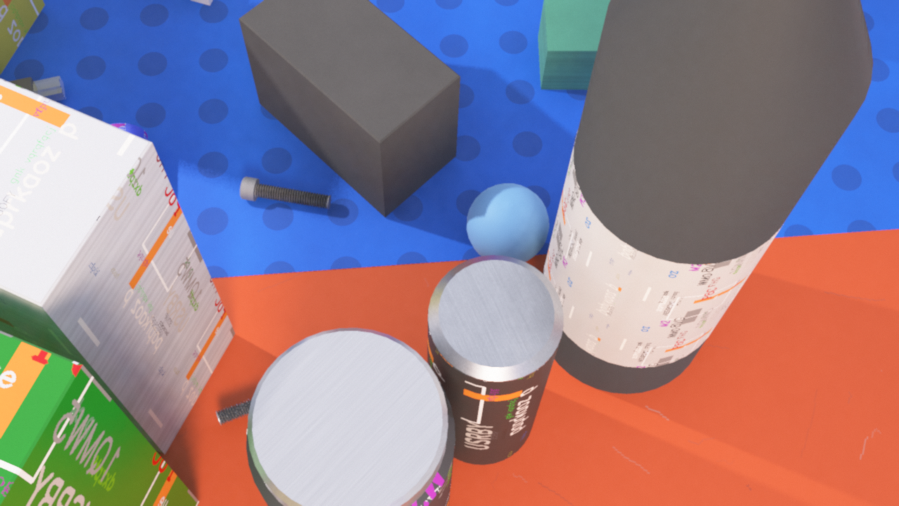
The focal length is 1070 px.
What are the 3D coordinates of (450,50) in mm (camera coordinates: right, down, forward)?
(1, -119, 630)

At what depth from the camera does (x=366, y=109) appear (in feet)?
1.700

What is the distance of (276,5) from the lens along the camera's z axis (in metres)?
0.544

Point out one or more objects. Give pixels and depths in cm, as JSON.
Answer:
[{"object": "jar", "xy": [351, 425], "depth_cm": 38.0}, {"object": "block", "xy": [569, 42], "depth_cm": 58.8}]

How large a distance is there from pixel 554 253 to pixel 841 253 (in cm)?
19.0

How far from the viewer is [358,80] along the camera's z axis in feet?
1.723

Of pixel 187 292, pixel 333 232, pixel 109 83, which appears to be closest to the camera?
pixel 187 292

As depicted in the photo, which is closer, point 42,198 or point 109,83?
point 42,198

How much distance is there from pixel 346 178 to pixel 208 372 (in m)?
0.128

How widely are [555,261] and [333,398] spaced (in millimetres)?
141

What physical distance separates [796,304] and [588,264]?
178 mm

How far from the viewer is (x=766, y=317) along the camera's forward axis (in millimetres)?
561

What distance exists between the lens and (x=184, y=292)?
1.523 ft

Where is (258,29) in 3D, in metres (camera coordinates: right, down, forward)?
(-0.096, -0.112, 0.537)

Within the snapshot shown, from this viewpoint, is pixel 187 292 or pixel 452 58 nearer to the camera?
pixel 187 292

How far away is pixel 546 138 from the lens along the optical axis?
0.605 meters

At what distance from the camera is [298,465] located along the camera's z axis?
1.226 feet

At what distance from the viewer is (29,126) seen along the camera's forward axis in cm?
38.2
